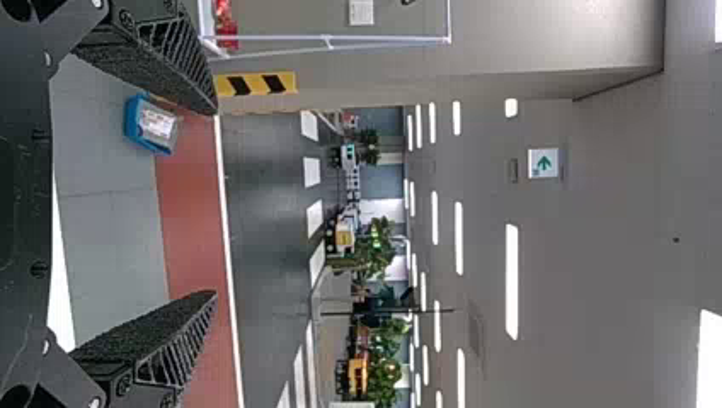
Depth comparison between pixel x=571, y=177 and pixel x=685, y=65: which is farther?
=> Pixel x=571, y=177.
Compared to pixel x=312, y=87, how much farther from the lens is pixel x=378, y=369?
=> About 804 centimetres.
camera to pixel x=544, y=84 distance pls
=> About 220 centimetres.
Tell me the distance from the camera to pixel x=150, y=230.
=> About 194 centimetres.
